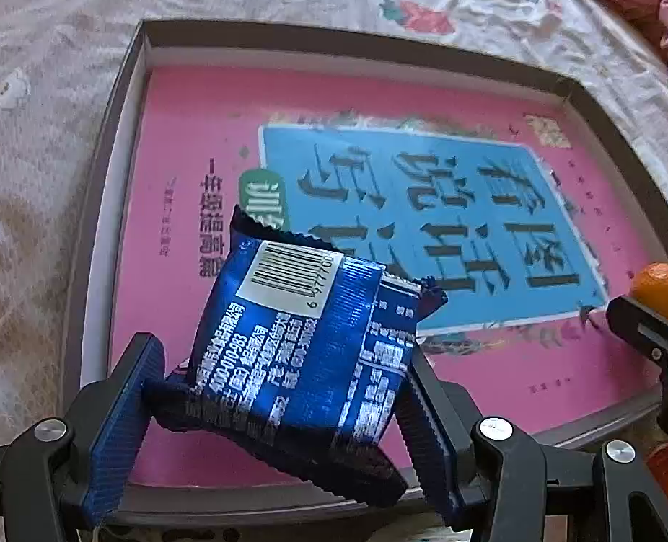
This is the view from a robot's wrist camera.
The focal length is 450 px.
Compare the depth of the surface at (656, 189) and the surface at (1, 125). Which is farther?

The surface at (656, 189).

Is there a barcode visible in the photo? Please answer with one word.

Yes

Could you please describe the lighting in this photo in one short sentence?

The lighting is fairly soft and dim, but the main objects are still easy to see.

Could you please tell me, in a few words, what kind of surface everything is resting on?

A pale cloth with a floral pattern

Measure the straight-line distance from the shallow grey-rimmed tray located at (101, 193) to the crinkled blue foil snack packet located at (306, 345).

Around 9.8 centimeters.

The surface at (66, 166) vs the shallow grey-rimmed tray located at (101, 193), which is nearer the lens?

The shallow grey-rimmed tray located at (101, 193).

